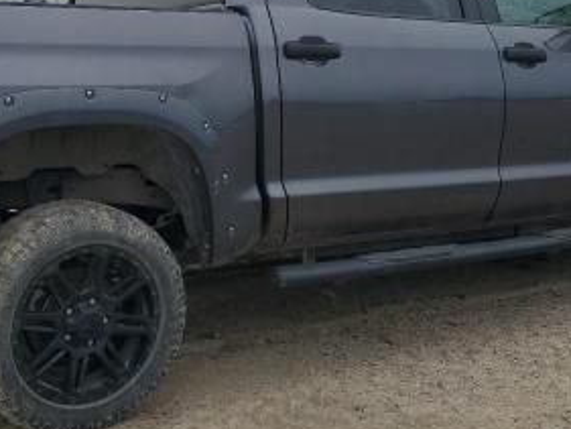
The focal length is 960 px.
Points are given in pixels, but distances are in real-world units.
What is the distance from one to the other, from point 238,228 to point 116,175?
501mm

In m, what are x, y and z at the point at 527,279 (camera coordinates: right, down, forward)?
(1.30, 0.35, 5.32)

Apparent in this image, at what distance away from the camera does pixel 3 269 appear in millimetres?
3055

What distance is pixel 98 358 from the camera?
333 cm

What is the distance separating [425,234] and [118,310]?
5.00ft

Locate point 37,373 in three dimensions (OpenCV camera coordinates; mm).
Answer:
(-830, 530, 3190)

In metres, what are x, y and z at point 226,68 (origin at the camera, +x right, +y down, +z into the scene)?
(-0.22, -0.53, 3.46)

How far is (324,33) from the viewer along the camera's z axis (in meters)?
3.73

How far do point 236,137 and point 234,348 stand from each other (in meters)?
1.11

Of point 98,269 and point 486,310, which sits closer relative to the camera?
point 98,269

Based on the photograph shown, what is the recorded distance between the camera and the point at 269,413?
3.51 metres

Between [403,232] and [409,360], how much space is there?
0.53m

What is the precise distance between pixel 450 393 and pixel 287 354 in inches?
28.6

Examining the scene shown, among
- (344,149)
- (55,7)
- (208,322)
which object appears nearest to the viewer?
(55,7)

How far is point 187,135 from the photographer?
11.0 ft

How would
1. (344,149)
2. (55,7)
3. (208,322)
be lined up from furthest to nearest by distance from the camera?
(208,322), (344,149), (55,7)

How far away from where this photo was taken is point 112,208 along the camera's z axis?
11.0ft

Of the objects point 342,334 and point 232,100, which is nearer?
point 232,100

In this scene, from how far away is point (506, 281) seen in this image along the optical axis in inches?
207

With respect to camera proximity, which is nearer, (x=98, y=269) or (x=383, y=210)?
(x=98, y=269)

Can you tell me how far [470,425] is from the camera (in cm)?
346

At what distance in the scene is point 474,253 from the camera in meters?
4.27

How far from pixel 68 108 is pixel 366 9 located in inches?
56.8
